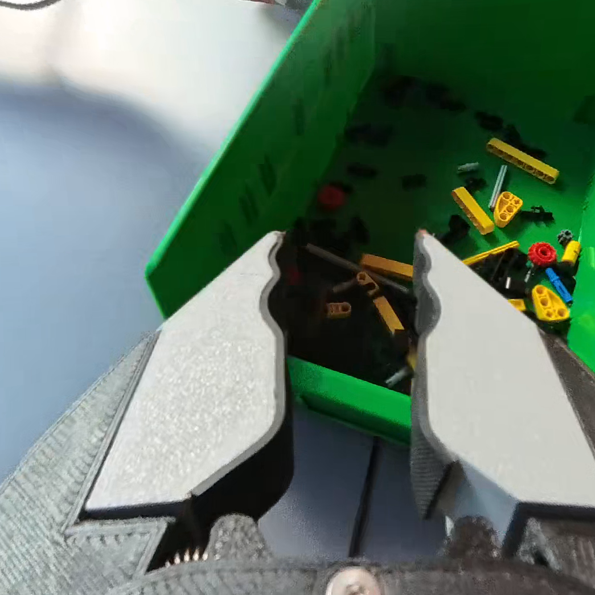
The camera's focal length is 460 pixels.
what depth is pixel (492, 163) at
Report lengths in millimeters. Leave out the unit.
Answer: 317
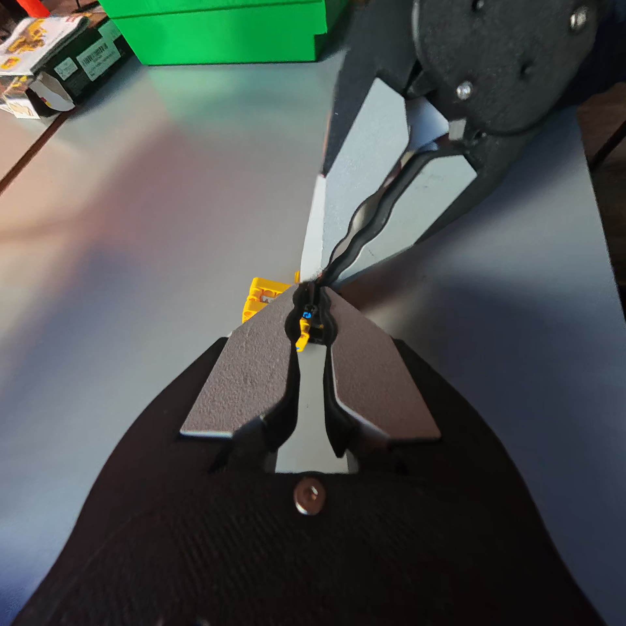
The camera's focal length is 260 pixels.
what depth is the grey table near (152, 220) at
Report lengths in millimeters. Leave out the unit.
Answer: 250
